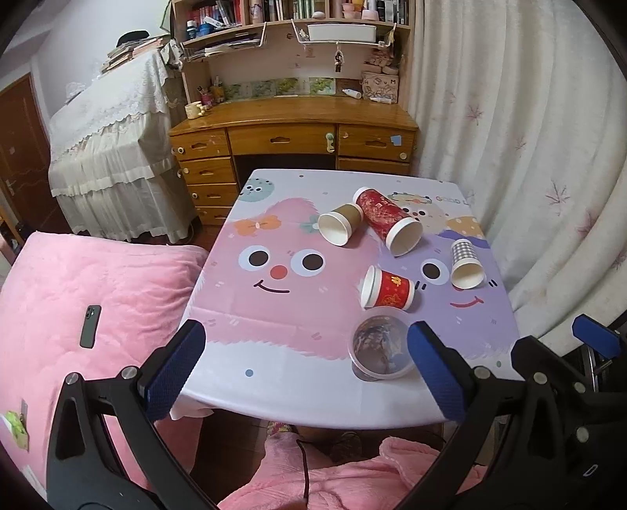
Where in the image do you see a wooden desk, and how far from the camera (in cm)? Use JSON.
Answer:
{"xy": [294, 137], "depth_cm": 99.3}

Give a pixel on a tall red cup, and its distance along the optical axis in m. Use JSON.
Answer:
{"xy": [388, 221], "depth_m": 0.456}

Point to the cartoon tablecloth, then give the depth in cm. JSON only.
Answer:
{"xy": [274, 313], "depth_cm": 41.0}

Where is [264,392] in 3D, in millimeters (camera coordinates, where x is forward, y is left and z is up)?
(319, 67, -212)

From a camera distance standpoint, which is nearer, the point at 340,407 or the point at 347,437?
the point at 340,407

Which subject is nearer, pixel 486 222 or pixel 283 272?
pixel 283 272

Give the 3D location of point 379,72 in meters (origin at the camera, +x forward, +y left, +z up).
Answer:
(1.087, -0.424, 1.064)

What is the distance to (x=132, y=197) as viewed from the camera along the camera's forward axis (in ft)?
3.894

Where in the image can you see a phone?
(90, 326)

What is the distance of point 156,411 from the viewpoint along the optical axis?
0.199ft

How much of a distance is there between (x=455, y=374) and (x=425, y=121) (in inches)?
42.66

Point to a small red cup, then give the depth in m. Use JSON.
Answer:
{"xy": [386, 288], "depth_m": 0.369}

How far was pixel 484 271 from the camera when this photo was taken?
45.1cm

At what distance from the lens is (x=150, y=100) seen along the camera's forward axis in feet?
2.949

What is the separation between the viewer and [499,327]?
1.168ft

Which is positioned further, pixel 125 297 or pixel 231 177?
pixel 231 177

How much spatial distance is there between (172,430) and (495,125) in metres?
1.167

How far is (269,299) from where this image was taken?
43.0cm

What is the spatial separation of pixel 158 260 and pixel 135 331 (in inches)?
9.52

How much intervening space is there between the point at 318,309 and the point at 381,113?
1036mm

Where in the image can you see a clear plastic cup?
[380,349]

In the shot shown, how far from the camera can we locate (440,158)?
74.7 cm

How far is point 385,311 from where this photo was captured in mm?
298
